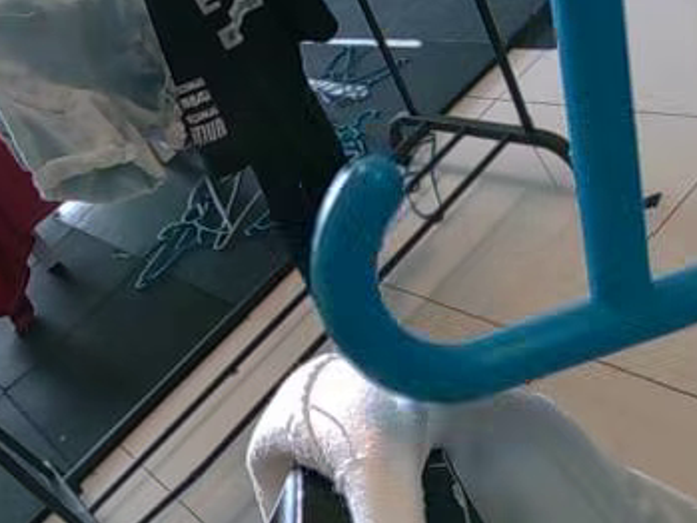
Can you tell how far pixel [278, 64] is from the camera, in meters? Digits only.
1.118
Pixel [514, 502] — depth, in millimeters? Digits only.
101
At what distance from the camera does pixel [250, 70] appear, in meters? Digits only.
1.083
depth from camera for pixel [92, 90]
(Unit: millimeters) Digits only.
939
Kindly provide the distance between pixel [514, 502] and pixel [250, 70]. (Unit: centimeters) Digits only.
103.1
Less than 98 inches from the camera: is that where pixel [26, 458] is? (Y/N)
Y
